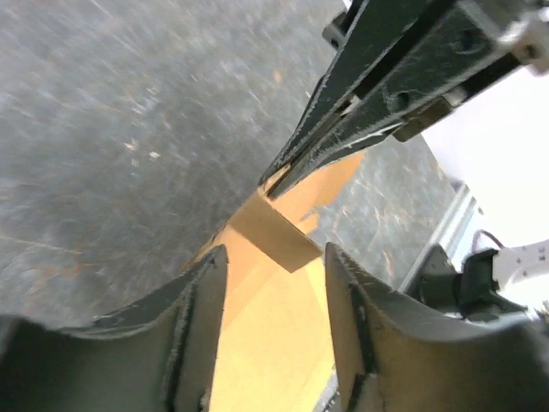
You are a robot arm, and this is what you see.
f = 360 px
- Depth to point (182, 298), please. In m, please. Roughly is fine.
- 0.09 m
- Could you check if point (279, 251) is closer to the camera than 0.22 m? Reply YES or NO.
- YES
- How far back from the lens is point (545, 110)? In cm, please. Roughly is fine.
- 60 cm
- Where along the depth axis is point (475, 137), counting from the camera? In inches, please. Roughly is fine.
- 27 in
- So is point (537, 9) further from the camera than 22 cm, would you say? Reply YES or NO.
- NO
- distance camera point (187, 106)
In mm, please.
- 417 mm
